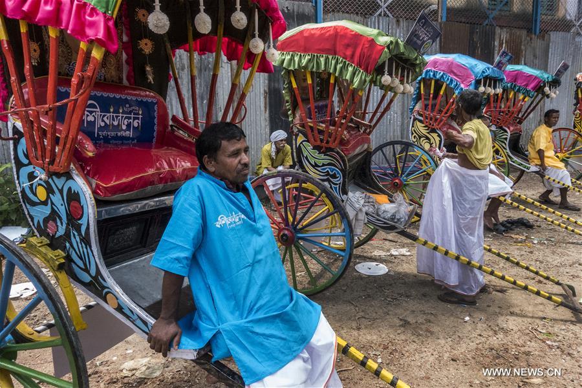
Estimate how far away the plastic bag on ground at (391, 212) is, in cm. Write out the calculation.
Opposite edges: (376, 205), (408, 218)
True size ≈ 31.6 cm
Apparent size = √((408 − 376)² + (218 − 205)²) = 35 px
Focal length ≈ 420 px
Depth = focal length × true size / apparent size = 420 × 31.6 / 35 = 379.2 cm
